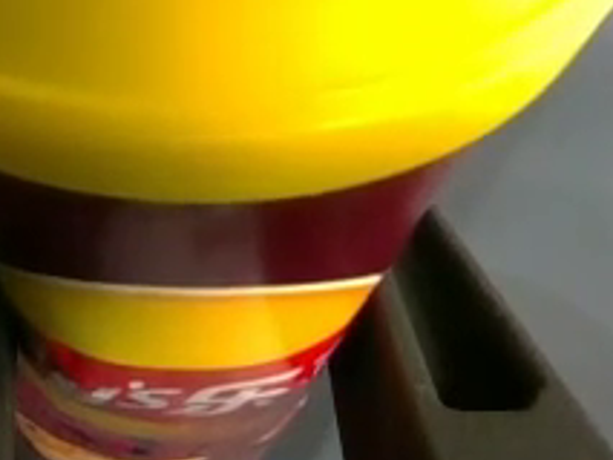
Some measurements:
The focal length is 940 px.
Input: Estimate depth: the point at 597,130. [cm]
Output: 30.1 centimetres
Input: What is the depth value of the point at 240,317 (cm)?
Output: 6.9 centimetres
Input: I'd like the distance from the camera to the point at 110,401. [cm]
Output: 8.6 centimetres
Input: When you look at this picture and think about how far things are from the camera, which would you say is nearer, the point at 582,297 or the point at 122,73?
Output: The point at 122,73
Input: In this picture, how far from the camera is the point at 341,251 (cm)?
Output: 6.4 centimetres
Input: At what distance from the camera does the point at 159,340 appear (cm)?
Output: 7.1 centimetres
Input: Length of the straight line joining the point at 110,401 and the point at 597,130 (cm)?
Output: 24.1 centimetres
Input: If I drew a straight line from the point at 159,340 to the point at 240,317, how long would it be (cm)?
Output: 0.7 centimetres
